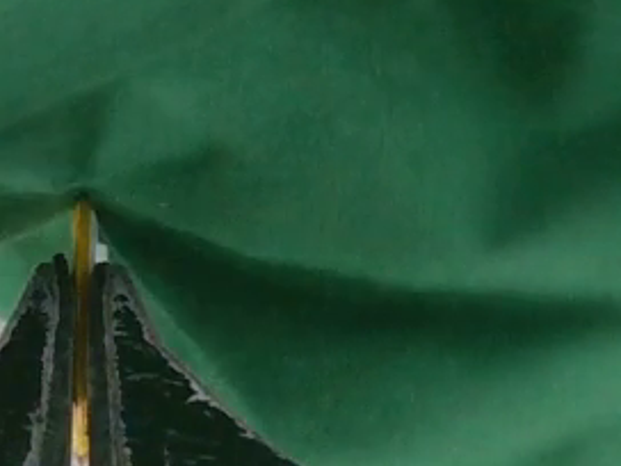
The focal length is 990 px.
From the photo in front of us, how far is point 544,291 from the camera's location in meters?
0.192

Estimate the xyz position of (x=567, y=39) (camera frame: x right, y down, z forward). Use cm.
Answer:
(4.3, -3.4, 18.4)

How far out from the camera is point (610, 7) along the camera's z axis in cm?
18.2

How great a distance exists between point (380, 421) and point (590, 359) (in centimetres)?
4.0

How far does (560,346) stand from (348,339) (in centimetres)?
3.9

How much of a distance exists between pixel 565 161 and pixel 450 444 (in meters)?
0.055

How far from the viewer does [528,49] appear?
183 mm

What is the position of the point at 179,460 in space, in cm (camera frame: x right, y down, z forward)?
(-1.1, 1.8, 8.0)

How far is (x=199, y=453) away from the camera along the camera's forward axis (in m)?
0.082

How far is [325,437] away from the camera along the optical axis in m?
0.184

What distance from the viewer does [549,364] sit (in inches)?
7.68

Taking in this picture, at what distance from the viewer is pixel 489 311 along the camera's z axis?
19.2 cm

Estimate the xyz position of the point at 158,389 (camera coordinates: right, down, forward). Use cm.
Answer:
(-1.5, 1.5, 9.6)

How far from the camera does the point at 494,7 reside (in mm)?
179

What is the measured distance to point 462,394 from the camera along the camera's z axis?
7.58 inches
